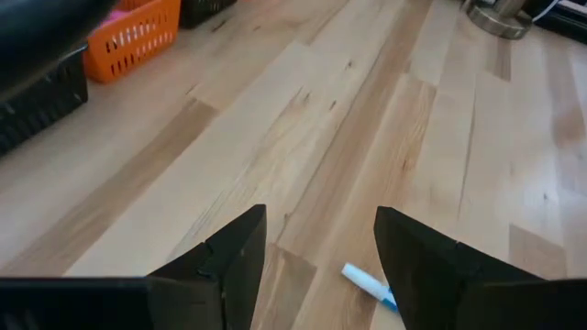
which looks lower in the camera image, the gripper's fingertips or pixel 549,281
Pixel 549,281.

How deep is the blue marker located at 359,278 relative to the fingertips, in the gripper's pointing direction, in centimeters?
About 5.9 centimeters.

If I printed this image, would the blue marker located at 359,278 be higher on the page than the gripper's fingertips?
No.

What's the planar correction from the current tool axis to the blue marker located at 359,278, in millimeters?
Right by 31 millimeters and down by 77 millimeters.

